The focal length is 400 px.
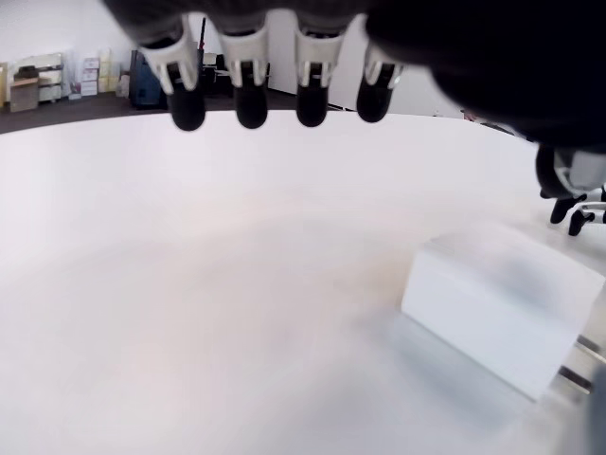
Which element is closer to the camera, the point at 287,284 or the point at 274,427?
the point at 274,427

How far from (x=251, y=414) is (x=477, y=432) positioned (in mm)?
60

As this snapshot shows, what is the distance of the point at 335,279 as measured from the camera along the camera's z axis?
0.515 ft

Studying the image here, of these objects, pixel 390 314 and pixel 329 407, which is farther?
pixel 390 314

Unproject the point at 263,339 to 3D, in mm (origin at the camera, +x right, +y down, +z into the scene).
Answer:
(-11, 34, 117)

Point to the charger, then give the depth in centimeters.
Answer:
(496, 318), 10.6 centimeters

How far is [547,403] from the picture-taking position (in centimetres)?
9.3

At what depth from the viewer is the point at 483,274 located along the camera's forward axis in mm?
112

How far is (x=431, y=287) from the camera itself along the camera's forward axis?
0.407 feet

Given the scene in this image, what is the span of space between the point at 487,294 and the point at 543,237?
0.170 m

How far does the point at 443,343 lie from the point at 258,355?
0.061 metres

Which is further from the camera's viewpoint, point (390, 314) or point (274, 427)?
point (390, 314)

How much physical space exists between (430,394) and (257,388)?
4.8 cm

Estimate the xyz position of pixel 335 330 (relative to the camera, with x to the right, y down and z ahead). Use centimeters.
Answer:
(1.1, 3.3, 12.5)

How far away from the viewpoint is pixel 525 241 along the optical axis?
0.458 feet

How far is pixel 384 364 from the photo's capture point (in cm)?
11.2

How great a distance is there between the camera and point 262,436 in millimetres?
83

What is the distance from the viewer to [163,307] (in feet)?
0.413
